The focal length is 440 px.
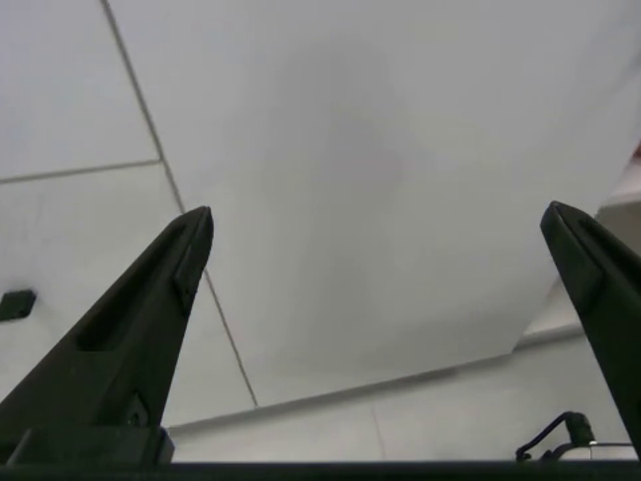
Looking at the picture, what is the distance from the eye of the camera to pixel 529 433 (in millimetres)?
658

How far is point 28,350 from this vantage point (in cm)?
41.3

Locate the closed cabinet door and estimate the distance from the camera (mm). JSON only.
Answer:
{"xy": [365, 161], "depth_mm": 309}

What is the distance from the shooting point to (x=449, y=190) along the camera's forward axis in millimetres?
346

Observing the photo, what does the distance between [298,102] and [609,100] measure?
0.224m

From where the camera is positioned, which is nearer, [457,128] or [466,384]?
[457,128]

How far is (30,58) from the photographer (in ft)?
0.754

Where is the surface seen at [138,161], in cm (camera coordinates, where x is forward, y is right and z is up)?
(28.3, -11.2, 4.9)

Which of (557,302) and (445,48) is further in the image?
(557,302)

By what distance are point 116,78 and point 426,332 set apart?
415 millimetres

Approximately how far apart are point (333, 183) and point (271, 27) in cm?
11.8

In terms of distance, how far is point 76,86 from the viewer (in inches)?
9.56

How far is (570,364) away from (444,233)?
0.517m

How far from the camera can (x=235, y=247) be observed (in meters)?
0.354

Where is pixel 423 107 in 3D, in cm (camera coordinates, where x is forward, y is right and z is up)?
(28.4, 6.7, 8.6)

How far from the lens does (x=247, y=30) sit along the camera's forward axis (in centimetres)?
23.1

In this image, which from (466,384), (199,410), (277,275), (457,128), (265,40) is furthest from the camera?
(466,384)

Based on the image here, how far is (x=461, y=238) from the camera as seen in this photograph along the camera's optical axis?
1.302 ft
